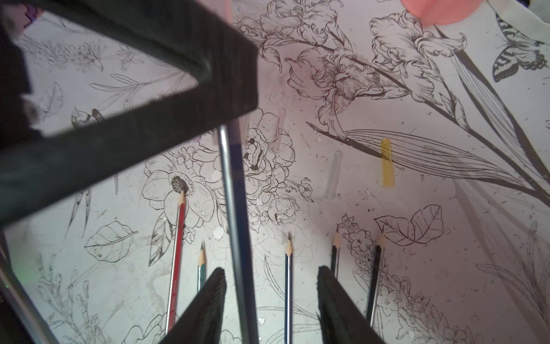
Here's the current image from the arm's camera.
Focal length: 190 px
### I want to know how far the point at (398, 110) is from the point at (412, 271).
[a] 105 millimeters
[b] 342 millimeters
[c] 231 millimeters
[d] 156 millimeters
[d] 156 millimeters

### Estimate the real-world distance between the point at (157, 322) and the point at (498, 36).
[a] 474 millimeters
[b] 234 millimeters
[a] 474 millimeters

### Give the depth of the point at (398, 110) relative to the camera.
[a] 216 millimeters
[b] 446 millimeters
[a] 216 millimeters

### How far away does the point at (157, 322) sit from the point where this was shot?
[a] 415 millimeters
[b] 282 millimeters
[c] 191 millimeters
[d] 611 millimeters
[c] 191 millimeters

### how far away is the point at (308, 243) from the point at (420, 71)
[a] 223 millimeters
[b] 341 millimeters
[a] 223 millimeters

